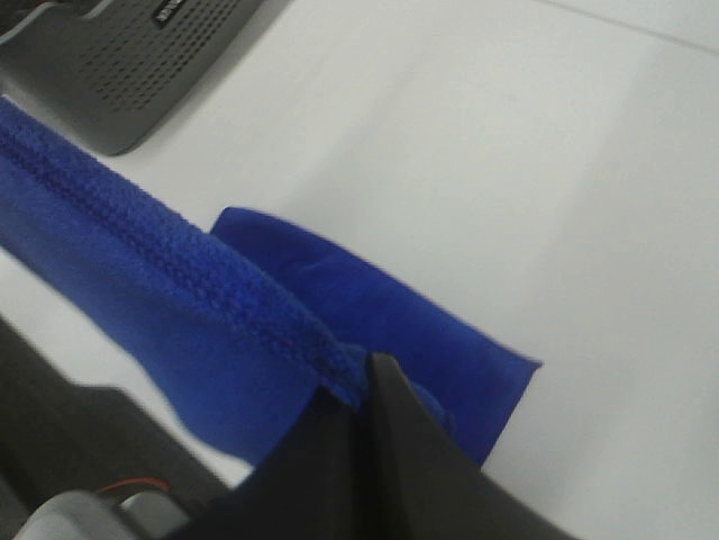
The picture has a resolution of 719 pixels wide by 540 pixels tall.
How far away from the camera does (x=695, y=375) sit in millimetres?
450

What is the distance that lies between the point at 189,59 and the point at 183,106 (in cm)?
5.4

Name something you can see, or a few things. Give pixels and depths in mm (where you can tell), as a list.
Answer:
- grey perforated basket (136,68): 575 mm
- hem (170,259)

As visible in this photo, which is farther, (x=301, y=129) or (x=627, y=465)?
(x=301, y=129)

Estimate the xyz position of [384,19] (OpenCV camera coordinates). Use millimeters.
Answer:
(28, -261, 640)

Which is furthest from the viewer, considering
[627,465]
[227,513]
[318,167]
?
[318,167]

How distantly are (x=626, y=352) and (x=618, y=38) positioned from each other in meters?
0.321

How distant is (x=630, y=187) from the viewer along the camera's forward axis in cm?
51.8

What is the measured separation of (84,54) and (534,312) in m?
0.470

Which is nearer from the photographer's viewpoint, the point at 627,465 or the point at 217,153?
the point at 627,465

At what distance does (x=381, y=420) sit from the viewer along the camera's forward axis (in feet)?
0.296

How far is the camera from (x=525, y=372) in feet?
1.521

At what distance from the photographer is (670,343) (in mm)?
462

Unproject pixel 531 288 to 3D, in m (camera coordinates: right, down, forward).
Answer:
(0.153, 0.034, 0.499)

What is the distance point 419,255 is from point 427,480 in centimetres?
46.0

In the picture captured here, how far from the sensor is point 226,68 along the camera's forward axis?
0.656m

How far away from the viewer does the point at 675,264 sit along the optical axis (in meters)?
0.485

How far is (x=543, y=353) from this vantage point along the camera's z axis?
47.7cm
